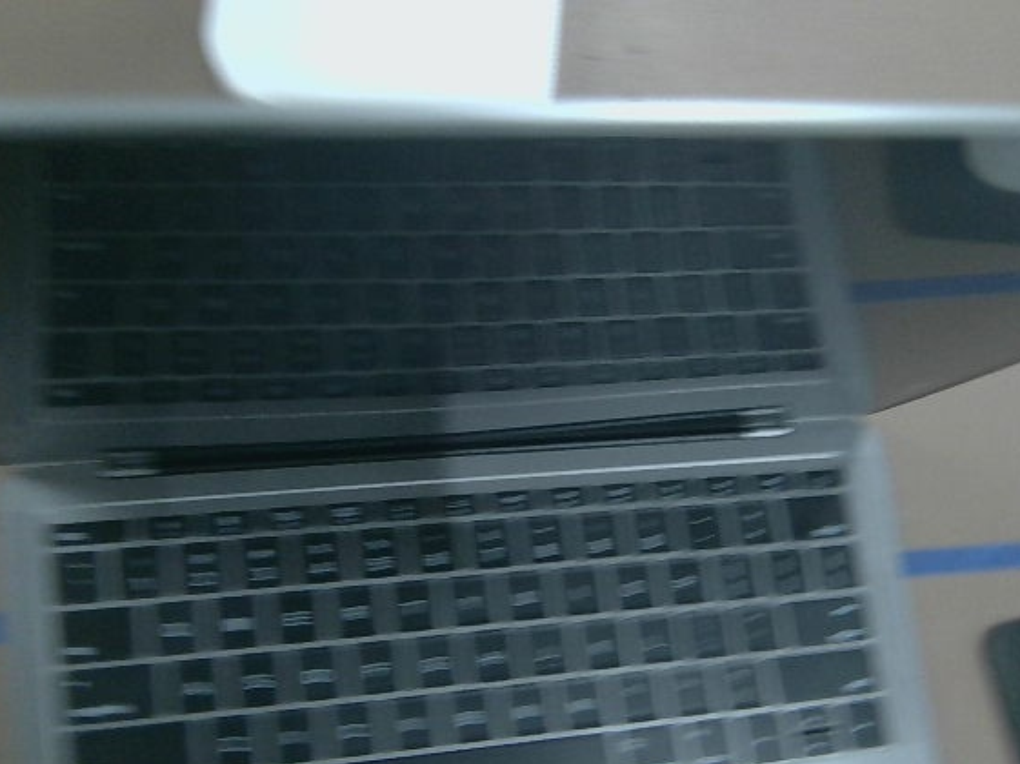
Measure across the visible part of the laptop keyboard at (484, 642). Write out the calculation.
Physical size ≈ 27.5 cm
Opposite edges: (59, 687), (862, 603)
Size in the image = √((862 - 59)² + (687 - 603)²) = 807 px
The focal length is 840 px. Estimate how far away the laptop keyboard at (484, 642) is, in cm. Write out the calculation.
Depth = focal length × physical size / size in the image = 840 × 27.5 / 807 = 28.6 cm
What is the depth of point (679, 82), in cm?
31.8
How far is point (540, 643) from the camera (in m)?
0.29
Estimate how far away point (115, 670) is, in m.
0.28
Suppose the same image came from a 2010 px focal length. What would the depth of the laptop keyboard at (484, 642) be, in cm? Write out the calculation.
Depth = focal length × physical size / size in the image = 2010 × 27.5 / 807 = 68.5 cm
